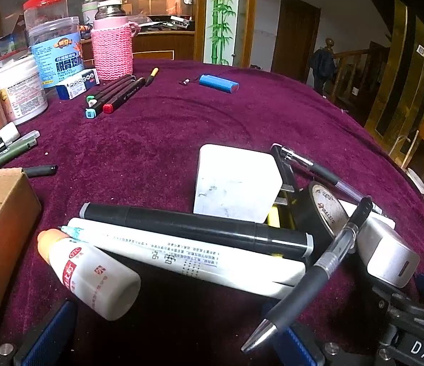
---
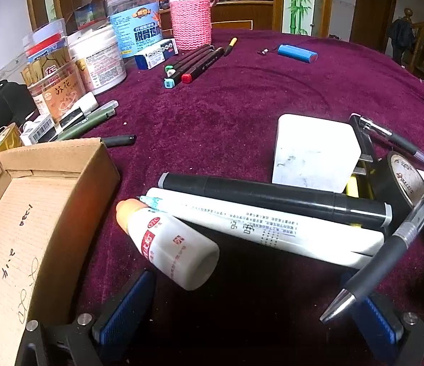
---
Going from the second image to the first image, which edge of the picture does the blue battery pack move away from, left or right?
right

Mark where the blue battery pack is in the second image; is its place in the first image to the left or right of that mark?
left

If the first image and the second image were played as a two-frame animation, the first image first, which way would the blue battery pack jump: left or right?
right

